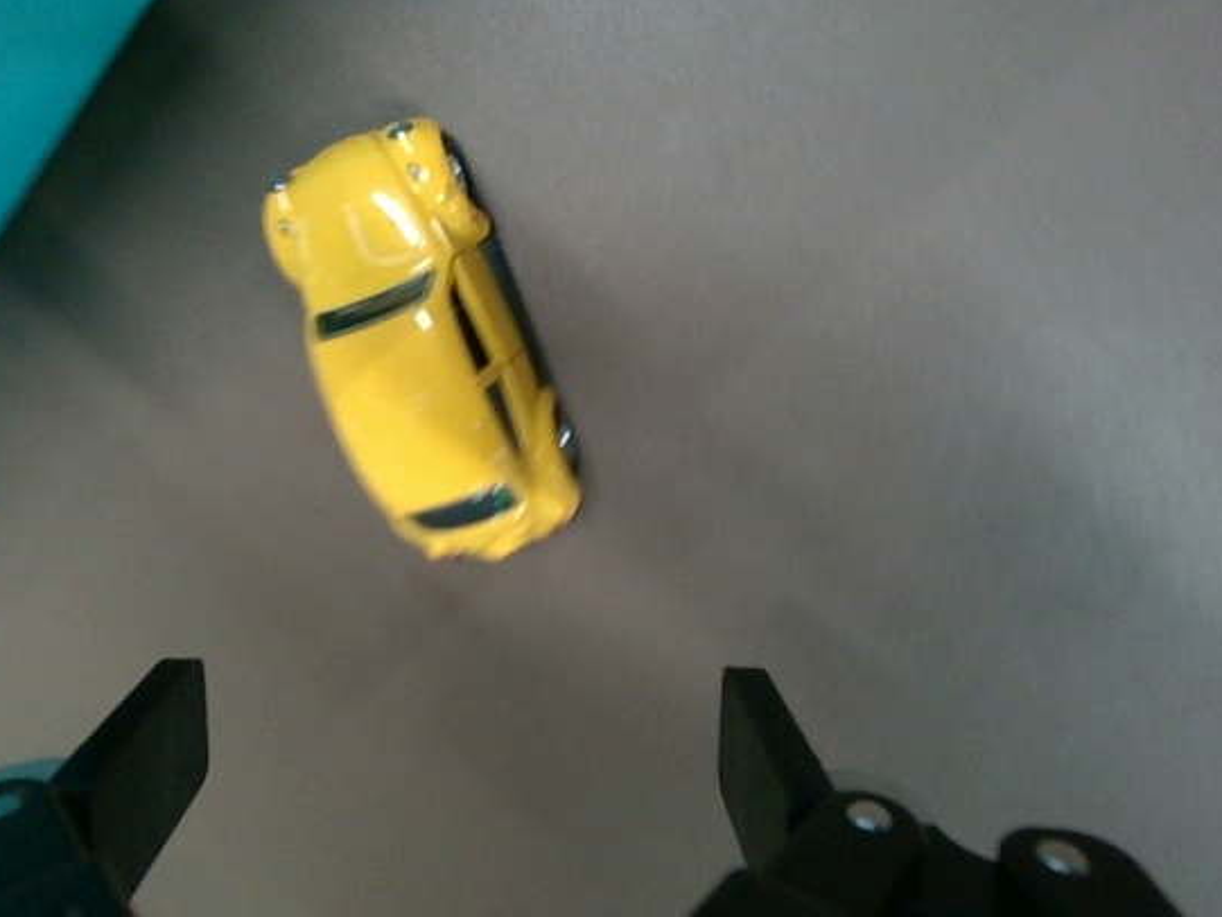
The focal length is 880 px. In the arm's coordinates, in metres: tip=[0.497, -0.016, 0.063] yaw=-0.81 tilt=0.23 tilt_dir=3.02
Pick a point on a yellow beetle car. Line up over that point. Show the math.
Yellow beetle car: pixel (459, 443)
Where the gripper would land: (529, 553)
Error right in the image ~ -0.008 m
Error up in the image ~ 0.042 m
Image right, in the arm's axes = (cos(yaw), sin(yaw)) = (cos(-0.81), sin(-0.81)) = (0.689, -0.724)
Image up, in the arm's axes = (-sin(yaw), cos(yaw)) = (0.724, 0.689)
Move = error right * image right + error up * image up = -0.008 * (0.689, -0.724) + 0.042 * (0.724, 0.689) = (0.025, 0.035) m
Target = tip + move = (0.497, -0.016) + (0.025, 0.035) = (0.522, 0.019) m
Length of the move = sqrt(0.025**2 + 0.035**2) = 0.043 m
Already lined up (within 0.02 m)? 0.043 >= 0.02, so no
